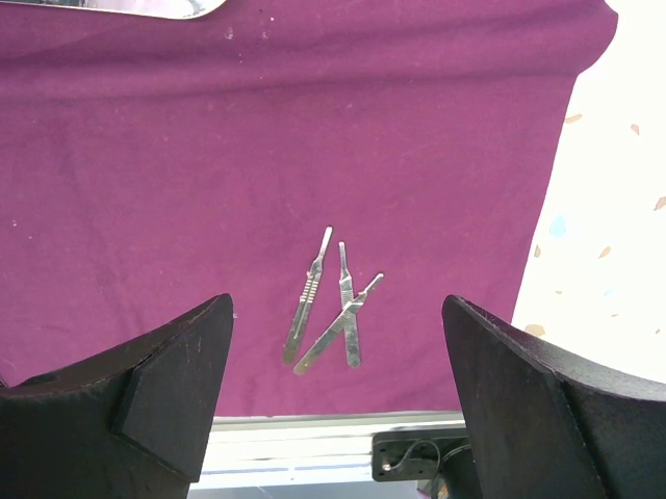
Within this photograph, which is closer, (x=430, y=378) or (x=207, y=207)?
(x=207, y=207)

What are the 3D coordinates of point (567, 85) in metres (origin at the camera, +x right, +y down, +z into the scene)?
(0.137, -0.103, 0.245)

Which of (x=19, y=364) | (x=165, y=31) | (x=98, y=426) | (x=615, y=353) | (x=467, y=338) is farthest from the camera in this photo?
(x=615, y=353)

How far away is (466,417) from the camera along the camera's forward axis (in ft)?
0.41

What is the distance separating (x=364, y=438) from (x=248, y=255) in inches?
9.19

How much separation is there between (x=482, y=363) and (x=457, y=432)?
0.34 m

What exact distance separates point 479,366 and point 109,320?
30.3 centimetres

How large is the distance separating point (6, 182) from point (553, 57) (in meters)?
0.34

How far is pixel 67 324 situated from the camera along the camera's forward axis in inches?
12.54

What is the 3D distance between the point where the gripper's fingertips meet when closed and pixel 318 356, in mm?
210

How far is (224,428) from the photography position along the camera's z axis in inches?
15.47

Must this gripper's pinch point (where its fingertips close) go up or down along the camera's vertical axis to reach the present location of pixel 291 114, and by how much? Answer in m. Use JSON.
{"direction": "up", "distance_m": 0.103}

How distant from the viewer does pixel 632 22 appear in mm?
230

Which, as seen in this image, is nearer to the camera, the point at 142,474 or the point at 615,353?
the point at 142,474

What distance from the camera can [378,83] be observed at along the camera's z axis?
24.0 centimetres

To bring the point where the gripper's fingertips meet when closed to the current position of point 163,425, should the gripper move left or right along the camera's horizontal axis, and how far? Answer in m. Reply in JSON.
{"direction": "left", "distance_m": 0.039}

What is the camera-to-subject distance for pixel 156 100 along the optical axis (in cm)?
23.8

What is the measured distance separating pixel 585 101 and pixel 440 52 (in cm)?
9.8

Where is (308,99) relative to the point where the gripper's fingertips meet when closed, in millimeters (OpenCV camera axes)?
(-18, -111, 93)

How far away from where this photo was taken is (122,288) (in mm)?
304

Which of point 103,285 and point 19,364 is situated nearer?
point 103,285

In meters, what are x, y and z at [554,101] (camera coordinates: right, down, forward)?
(0.131, -0.095, 0.249)

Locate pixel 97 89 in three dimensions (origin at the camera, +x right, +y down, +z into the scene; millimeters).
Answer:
(-140, -96, 233)

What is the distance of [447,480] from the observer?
386 mm

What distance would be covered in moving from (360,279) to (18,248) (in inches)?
9.57

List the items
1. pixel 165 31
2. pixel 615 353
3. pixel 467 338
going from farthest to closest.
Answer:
pixel 615 353 → pixel 165 31 → pixel 467 338

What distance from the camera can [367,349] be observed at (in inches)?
13.65
